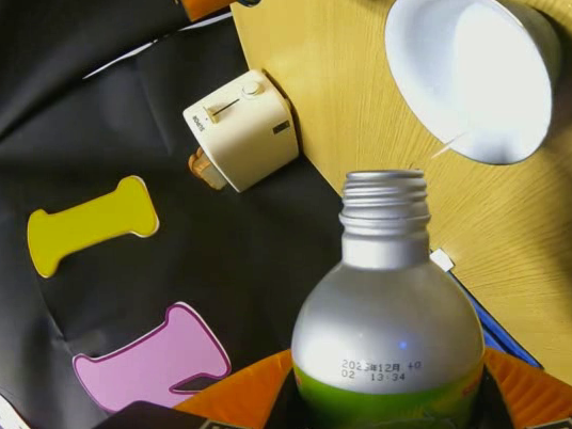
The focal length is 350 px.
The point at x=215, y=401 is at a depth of 93 mm.
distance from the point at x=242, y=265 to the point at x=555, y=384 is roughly 468 mm
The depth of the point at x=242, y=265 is 514 mm.
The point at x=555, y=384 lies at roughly 70 mm from the camera.
